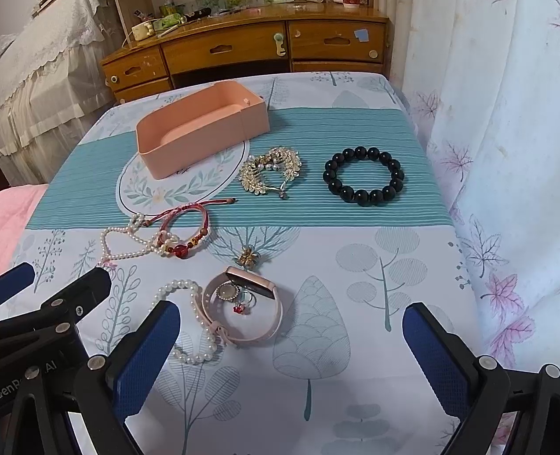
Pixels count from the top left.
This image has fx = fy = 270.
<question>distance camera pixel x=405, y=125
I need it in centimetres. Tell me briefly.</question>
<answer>34.7cm, roughly.</answer>
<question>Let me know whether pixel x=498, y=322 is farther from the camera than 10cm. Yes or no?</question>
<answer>Yes.</answer>
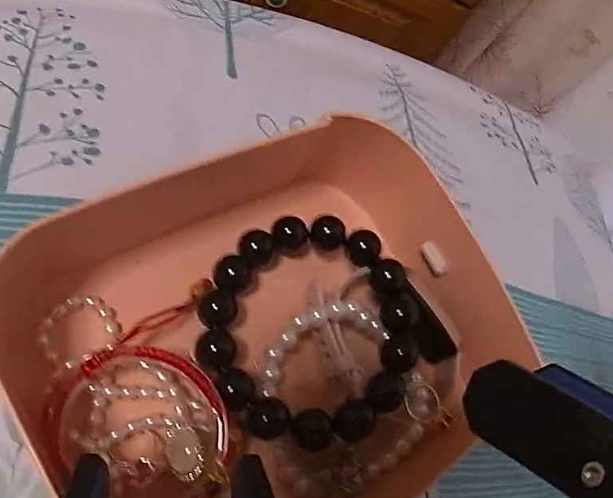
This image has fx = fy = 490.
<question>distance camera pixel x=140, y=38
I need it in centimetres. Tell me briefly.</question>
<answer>23.6cm, roughly.</answer>
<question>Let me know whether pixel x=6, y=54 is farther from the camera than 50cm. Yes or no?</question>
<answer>No.</answer>
